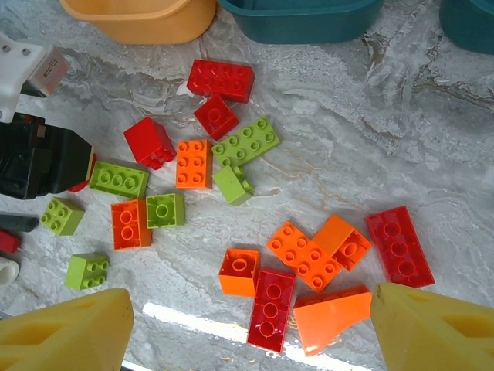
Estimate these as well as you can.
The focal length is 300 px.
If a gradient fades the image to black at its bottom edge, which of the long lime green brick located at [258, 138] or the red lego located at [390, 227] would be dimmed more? the red lego
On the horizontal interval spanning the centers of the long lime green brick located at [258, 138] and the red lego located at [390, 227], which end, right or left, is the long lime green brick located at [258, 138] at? left
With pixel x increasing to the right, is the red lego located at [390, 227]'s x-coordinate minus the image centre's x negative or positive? positive
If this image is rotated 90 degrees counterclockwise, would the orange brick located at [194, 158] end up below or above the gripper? below
